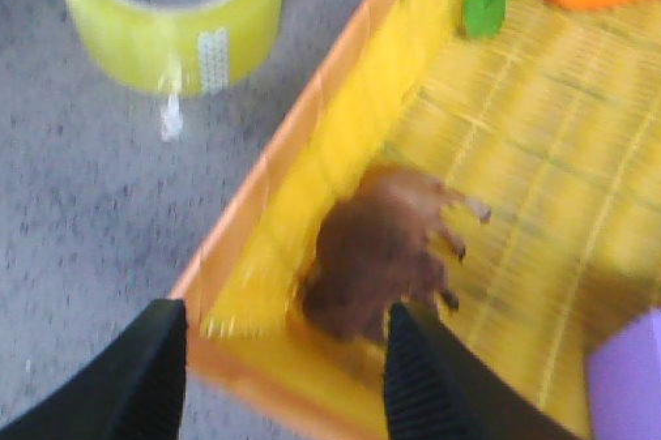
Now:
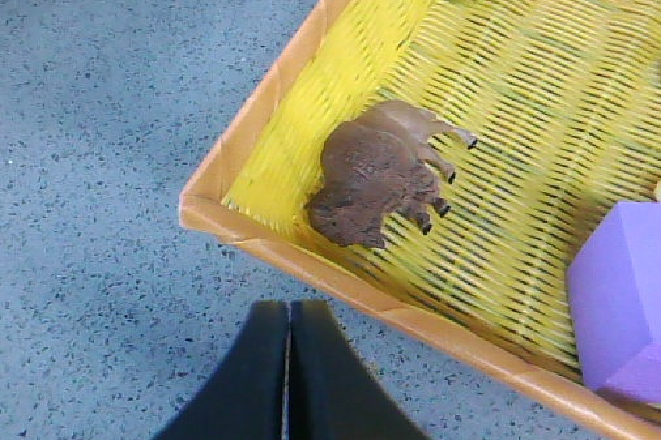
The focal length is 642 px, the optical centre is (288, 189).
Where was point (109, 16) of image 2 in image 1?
[85, 58]
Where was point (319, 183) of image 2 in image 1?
[314, 265]
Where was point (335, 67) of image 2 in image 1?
[332, 140]
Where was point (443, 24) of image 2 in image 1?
[455, 65]
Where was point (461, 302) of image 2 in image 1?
hidden
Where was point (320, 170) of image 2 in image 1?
[316, 250]
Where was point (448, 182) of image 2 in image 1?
[458, 259]
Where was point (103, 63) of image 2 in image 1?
[79, 114]
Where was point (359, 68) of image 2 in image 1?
[360, 132]
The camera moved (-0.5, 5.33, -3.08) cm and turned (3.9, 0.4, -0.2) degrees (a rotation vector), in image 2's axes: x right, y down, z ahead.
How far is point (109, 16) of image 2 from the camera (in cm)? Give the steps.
In image 1: (85, 58)
Lens distortion: small
Corrected for the turn = (85, 58) rotated by (-3.9, -0.4, 0.2) degrees = (83, 102)
Disparity in y = 102 − 16 = 86 px
Pixels from centre = 102 − 189 = -87 px
Depth = (focal length × move down − pixels from centre × move ahead) ÷ disparity = (642 × 5.33 − (-87) × (-3.08)) ÷ 86 = (3421.86 − 267.96) ÷ 86 = 3153.9 ÷ 86 = 36.7 cm
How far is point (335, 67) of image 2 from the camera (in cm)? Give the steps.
In image 1: (332, 140)
Lens distortion: small
Corrected for the turn = (332, 140) rotated by (-3.9, -0.4, 0.2) degrees = (327, 184)
Disparity in y = 184 − 67 = 117 px
Pixels from centre = 184 − 189 = -5 px
Depth = (focal length × move down − pixels from centre × move ahead) ÷ disparity = (642 × 5.33 − (-5) × (-3.08)) ÷ 117 = (3421.86 − 15.4) ÷ 117 = 3406.46 ÷ 117 = 29.1 cm
